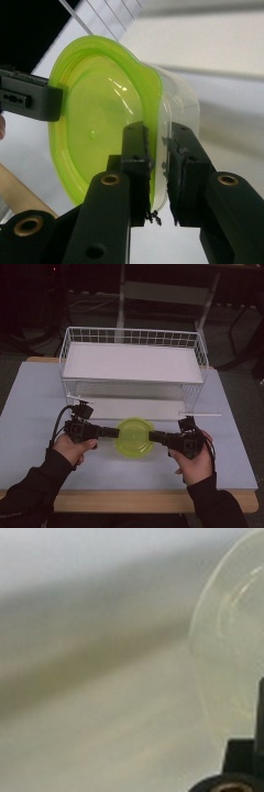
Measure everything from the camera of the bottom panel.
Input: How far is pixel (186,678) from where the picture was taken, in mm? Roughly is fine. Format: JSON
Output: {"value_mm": 252}
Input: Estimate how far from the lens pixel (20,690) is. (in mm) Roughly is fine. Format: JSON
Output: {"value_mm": 219}
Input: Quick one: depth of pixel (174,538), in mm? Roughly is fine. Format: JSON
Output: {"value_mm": 283}
